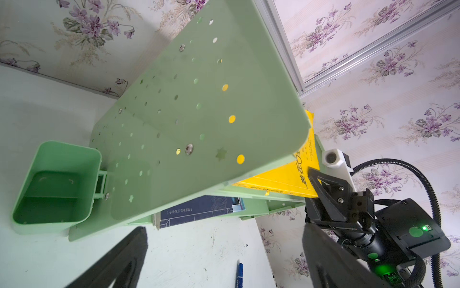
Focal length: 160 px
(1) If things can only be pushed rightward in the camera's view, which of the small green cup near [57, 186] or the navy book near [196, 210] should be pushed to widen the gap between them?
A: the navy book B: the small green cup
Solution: A
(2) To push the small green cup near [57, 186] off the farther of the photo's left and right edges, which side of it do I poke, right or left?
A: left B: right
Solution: A
